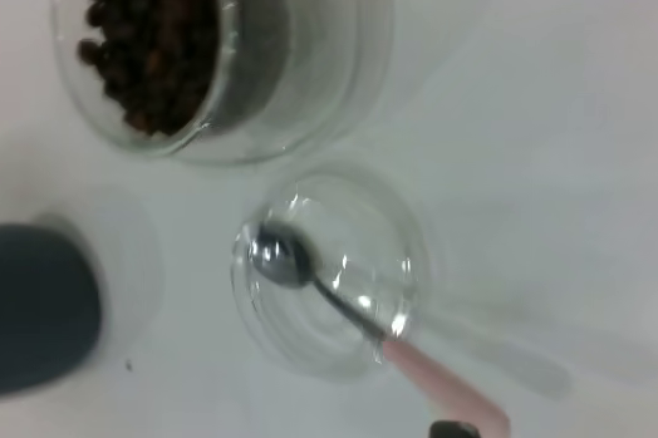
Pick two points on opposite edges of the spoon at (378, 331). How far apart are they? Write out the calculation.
True span ≈ 13.6 cm
Edges: (257, 235), (509, 436)
Span in the image = √((509 − 257)² + (436 − 235)²) = 322 px
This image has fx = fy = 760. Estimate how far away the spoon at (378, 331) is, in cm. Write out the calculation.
Distance from the camera = focal length × true span ÷ span in the image = 760 × 13.6 ÷ 322 = 32.1 cm
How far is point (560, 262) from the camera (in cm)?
26.0
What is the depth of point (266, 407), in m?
0.356
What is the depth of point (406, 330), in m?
0.303
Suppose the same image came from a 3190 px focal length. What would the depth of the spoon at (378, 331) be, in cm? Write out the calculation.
Distance from the camera = focal length × true span ÷ span in the image = 3190 × 13.6 ÷ 322 = 134.7 cm
